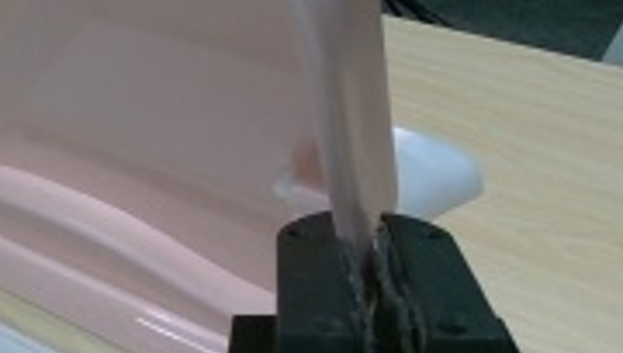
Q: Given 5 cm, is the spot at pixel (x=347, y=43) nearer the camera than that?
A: No.
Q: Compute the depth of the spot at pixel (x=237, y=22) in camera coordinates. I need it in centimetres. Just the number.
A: 14.6
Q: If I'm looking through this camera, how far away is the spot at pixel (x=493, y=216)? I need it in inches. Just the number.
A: 16.4
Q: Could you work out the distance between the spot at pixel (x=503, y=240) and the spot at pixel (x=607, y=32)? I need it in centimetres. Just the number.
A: 135.5
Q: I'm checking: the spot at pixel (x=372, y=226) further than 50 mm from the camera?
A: Yes.
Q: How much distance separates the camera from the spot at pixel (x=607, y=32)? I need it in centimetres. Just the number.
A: 161.0
